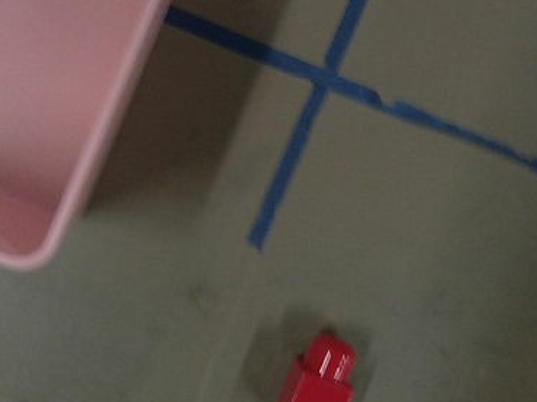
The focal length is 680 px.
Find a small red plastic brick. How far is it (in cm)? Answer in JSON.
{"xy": [317, 394], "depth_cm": 36.4}
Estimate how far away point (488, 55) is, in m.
0.386
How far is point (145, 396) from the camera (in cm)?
38.7
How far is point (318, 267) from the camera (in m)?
0.390
